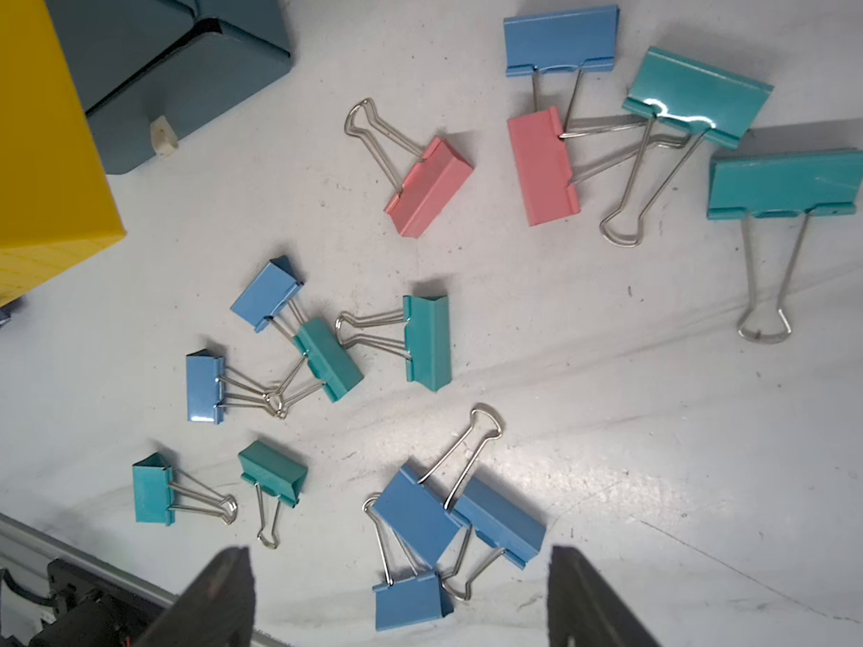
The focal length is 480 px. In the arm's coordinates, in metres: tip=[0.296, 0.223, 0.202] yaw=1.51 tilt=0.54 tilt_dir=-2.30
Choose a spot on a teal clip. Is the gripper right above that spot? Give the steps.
Teal clip: pixel (778, 185)
Where the gripper would land: (546, 357)
Offset right in the image ≈ 0.092 m
Offset up in the image ≈ 0.083 m
Image right, in the arm's axes = (cos(yaw), sin(yaw)) = (cos(1.51), sin(1.51)) = (0.061, 0.998)
Image up, in the arm's axes = (-sin(yaw), cos(yaw)) = (-0.998, 0.061)
Move = offset right · image right + offset up · image up = 0.092 · (0.061, 0.998) + 0.083 · (-0.998, 0.061) = (-0.077, 0.097) m
Goal = tip + move = (0.296, 0.223) + (-0.077, 0.097) = (0.219, 0.320) m
Distance to move = √((-0.077)² + 0.097²) = 0.124 m
Lined up (within 0.02 m)? 0.124 ≥ 0.02, so no
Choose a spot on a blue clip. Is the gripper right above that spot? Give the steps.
Blue clip: pixel (272, 288)
Where the gripper would land: (546, 357)
Offset right in the image ≈ -0.179 m
Offset up in the image ≈ 0.027 m
Image right, in the arm's axes = (cos(yaw), sin(yaw)) = (cos(1.51), sin(1.51)) = (0.061, 0.998)
Image up, in the arm's axes = (-sin(yaw), cos(yaw)) = (-0.998, 0.061)
Move = offset right · image right + offset up · image up = -0.179 · (0.061, 0.998) + 0.027 · (-0.998, 0.061) = (-0.038, -0.177) m
Goal = tip + move = (0.296, 0.223) + (-0.038, -0.177) = (0.258, 0.046) m
Distance to move = √((-0.038)² + (-0.177)²) = 0.181 m
Lined up (within 0.02 m)? 0.181 ≥ 0.02, so no
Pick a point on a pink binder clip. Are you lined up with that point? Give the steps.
Pink binder clip: pixel (442, 170)
Where the gripper would land: (546, 357)
Offset right in the image ≈ -0.057 m
Offset up in the image ≈ 0.095 m
Image right, in the arm's axes = (cos(yaw), sin(yaw)) = (cos(1.51), sin(1.51)) = (0.061, 0.998)
Image up, in the arm's axes = (-sin(yaw), cos(yaw)) = (-0.998, 0.061)
Move = offset right · image right + offset up · image up = -0.057 · (0.061, 0.998) + 0.095 · (-0.998, 0.061) = (-0.098, -0.051) m
Goal = tip + move = (0.296, 0.223) + (-0.098, -0.051) = (0.198, 0.172) m
Distance to move = √((-0.098)² + (-0.051)²) = 0.110 m
Lined up (within 0.02 m)? 0.110 ≥ 0.02, so no
